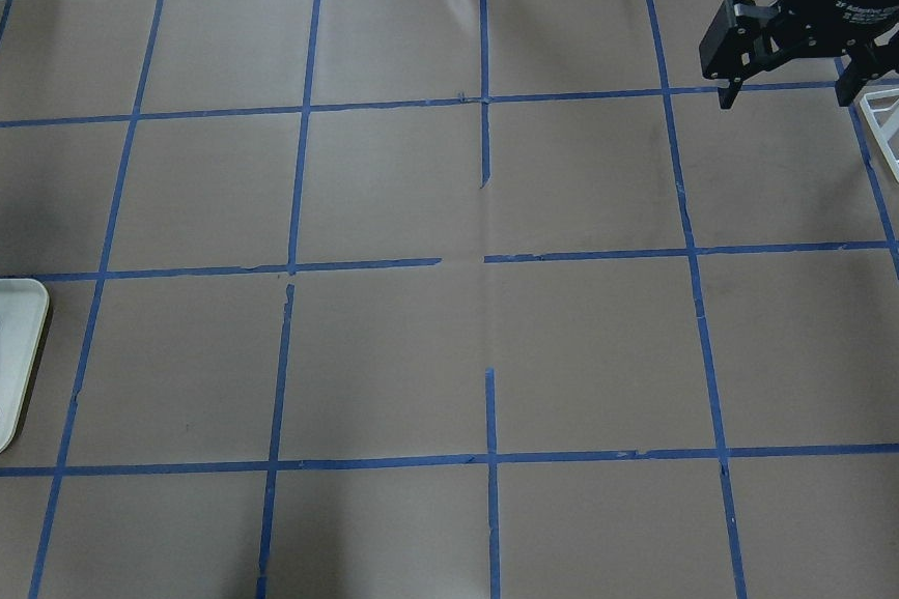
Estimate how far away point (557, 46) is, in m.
1.012
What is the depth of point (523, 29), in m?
1.035
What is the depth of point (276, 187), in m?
0.943
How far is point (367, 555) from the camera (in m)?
0.748
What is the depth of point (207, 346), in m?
0.861
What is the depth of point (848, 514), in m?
0.743
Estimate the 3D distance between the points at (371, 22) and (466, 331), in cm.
49.5
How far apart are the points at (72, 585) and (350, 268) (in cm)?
44.6
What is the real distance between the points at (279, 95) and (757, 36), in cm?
68.1
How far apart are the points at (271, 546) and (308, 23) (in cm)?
71.3
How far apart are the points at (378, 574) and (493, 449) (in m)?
0.173
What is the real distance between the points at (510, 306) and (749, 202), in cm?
32.6
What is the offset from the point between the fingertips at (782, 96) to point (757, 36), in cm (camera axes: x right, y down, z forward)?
-4.2, -2.9, -5.7
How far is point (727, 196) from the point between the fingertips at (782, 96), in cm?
33.9
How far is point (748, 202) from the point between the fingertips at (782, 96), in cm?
34.3
